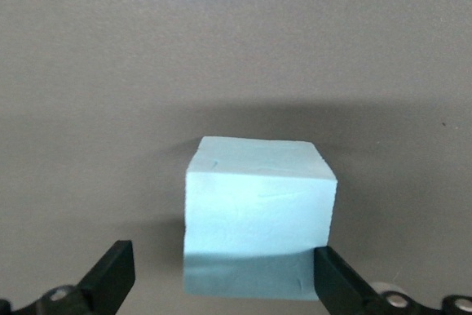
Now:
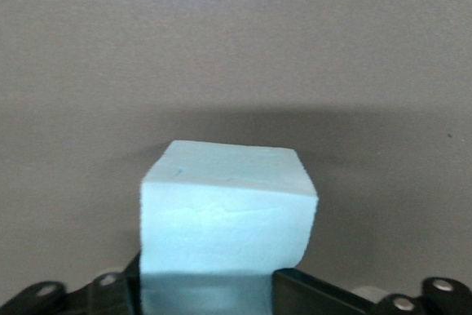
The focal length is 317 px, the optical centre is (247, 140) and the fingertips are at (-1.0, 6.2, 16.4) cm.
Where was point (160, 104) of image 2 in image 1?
[177, 105]
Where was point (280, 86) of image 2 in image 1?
[284, 84]
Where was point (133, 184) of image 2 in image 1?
[156, 177]
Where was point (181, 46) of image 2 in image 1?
[194, 53]
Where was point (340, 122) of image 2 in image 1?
[341, 115]
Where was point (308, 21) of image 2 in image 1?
[308, 25]
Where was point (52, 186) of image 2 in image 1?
[85, 181]
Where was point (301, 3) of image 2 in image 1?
[301, 9]
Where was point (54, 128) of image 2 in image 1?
[85, 130]
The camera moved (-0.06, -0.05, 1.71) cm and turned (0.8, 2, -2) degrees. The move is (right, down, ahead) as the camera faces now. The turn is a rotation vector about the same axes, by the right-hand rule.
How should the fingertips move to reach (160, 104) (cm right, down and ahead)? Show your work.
Same point in image 1: (177, 105)
Lens distortion: small
Without the rotation = (177, 105) rotated by (-0.8, -2, 2) degrees = (167, 107)
Parallax in x = 167 − 160 = 7 px, too small to triangulate
Estimated depth ≈ 15.6 cm
Right of the camera = (x − centre x) × depth / focal length = (160 − 247) × 15.6 / 317 = -4.3 cm
Down from the camera = (y − centre y) × depth / focal length = (104 − 140) × 15.6 / 317 = -1.8 cm
Offset = (right, down, depth) − fingertips = (-4.3, -1.8, 15.6) − (-1.0, 6.2, 16.4) = (-3.3, -8.0, -0.8) cm
Between the fingers? no
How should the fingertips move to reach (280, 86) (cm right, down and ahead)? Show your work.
Same point in image 1: (284, 84)
Lens distortion: small
Without the rotation = (284, 84) rotated by (-0.8, -2, 2) degrees = (275, 90)
Parallax in x = 275 − 280 = -5 px, too small to triangulate
Estimated depth ≈ 15.5 cm
Right of the camera = (x − centre x) × depth / focal length = (280 − 247) × 15.5 / 317 = 1.6 cm
Down from the camera = (y − centre y) × depth / focal length = (86 − 140) × 15.5 / 317 = -2.6 cm
Offset = (right, down, depth) − fingertips = (1.6, -2.6, 15.5) − (-1.0, 6.2, 16.4) = (2.6, -8.8, -0.9) cm
Between the fingers? no
